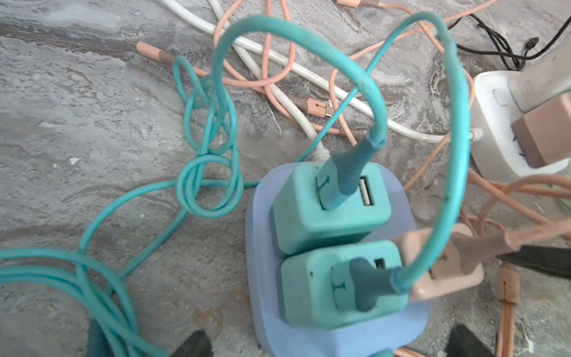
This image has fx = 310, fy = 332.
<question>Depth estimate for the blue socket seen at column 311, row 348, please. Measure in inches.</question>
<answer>Approximately 6 in.</answer>
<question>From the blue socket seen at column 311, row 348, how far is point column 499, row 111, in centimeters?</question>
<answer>That's roughly 23 cm.</answer>
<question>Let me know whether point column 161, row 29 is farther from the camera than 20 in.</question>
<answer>No.</answer>
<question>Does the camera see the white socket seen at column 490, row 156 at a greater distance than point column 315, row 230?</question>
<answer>Yes.</answer>
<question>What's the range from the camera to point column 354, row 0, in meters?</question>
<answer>That's 0.26 m.</answer>
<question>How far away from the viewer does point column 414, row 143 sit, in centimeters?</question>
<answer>24 cm or so.</answer>
